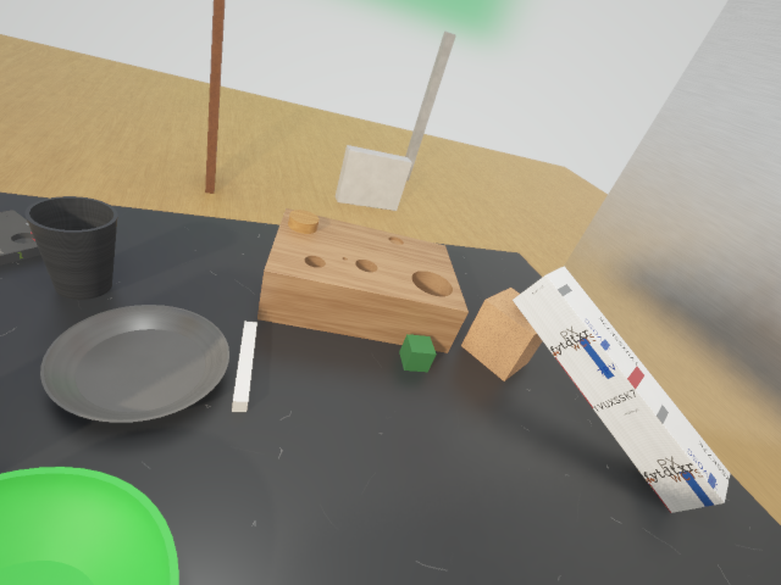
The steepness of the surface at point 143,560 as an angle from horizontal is 46 deg.
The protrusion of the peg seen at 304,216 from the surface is 1.3 cm.
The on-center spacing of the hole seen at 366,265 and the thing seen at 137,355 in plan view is 22.7 cm.
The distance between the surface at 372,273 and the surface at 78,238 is 26.8 cm.
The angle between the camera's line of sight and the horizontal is 33 deg.
